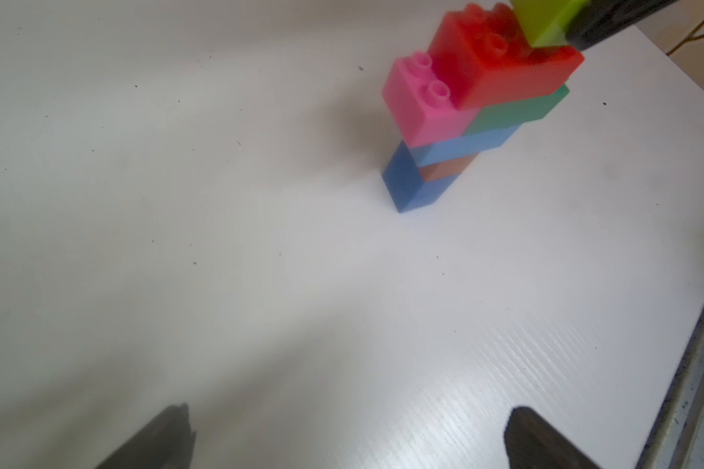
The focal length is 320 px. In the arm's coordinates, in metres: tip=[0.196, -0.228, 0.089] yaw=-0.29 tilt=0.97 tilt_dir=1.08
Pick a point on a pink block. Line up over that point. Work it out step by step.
Pink block: pixel (416, 95)
Spot straight below the gripper: (308, 420)
Error right in the image ≈ 0.028 m
Error up in the image ≈ 0.120 m
Image right, in the arm's axes = (cos(yaw), sin(yaw)) = (cos(-0.29), sin(-0.29)) = (0.958, -0.286)
Image up, in the arm's axes = (-sin(yaw), cos(yaw)) = (0.286, 0.958)
Move = error right × image right + error up × image up = 0.028 × (0.958, -0.286) + 0.120 × (0.286, 0.958) = (0.061, 0.107) m
New position = tip + move = (0.196, -0.228) + (0.061, 0.107) = (0.257, -0.121) m
Length of the move = √(0.061² + 0.107²) = 0.123 m
Already lined up (within 0.02 m)? 0.123 ≥ 0.02, so no
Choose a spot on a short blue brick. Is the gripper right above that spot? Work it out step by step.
Short blue brick: pixel (413, 191)
Spot straight below the gripper: (308, 420)
Error right in the image ≈ 0.056 m
Error up in the image ≈ 0.119 m
Image right, in the arm's axes = (cos(yaw), sin(yaw)) = (cos(-0.29), sin(-0.29)) = (0.958, -0.286)
Image up, in the arm's axes = (-sin(yaw), cos(yaw)) = (0.286, 0.958)
Move = error right × image right + error up × image up = 0.056 × (0.958, -0.286) + 0.119 × (0.286, 0.958) = (0.088, 0.098) m
New position = tip + move = (0.196, -0.228) + (0.088, 0.098) = (0.284, -0.130) m
Length of the move = √(0.088² + 0.098²) = 0.132 m
Lined up (within 0.02 m)? 0.132 ≥ 0.02, so no
